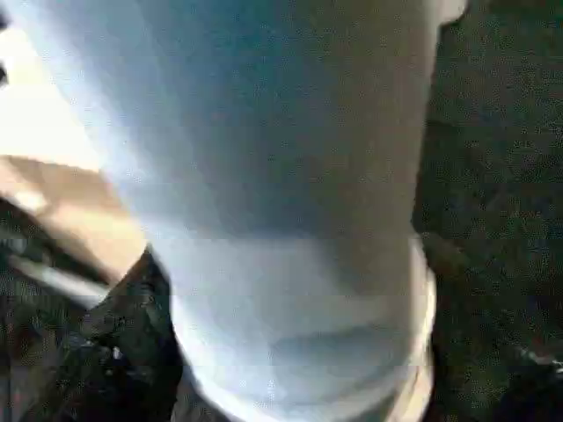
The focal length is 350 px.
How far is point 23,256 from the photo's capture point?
9.36 inches

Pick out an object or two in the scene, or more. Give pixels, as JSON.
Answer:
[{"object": "white collar", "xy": [420, 352]}, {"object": "white table leg", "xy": [290, 193]}]

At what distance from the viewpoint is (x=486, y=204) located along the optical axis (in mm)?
205
